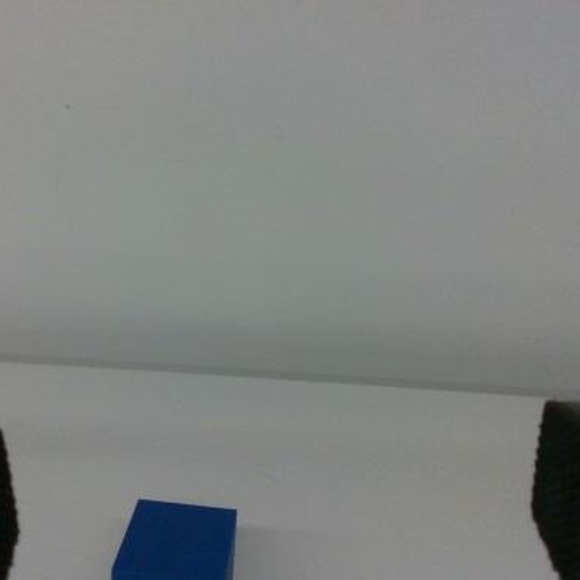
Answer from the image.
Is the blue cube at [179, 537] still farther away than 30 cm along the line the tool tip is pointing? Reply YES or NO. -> NO
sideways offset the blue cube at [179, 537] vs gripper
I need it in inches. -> That's 1.6 in left.
